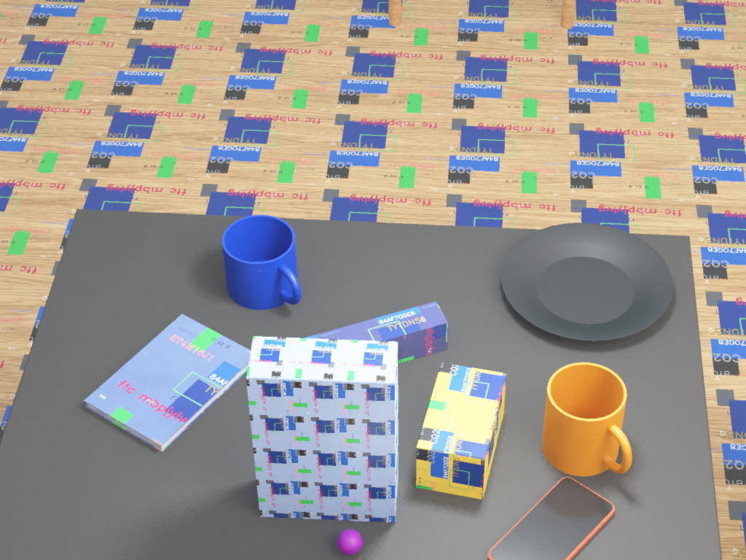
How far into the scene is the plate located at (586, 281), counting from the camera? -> ~192 centimetres
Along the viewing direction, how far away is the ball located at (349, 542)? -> ~162 centimetres
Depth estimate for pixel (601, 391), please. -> ~172 centimetres
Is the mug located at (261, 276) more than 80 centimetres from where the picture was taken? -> Yes
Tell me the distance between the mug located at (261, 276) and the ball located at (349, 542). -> ~39 centimetres
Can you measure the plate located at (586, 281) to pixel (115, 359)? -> ~58 centimetres
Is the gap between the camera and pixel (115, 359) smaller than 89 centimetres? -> No
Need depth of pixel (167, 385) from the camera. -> ~180 centimetres
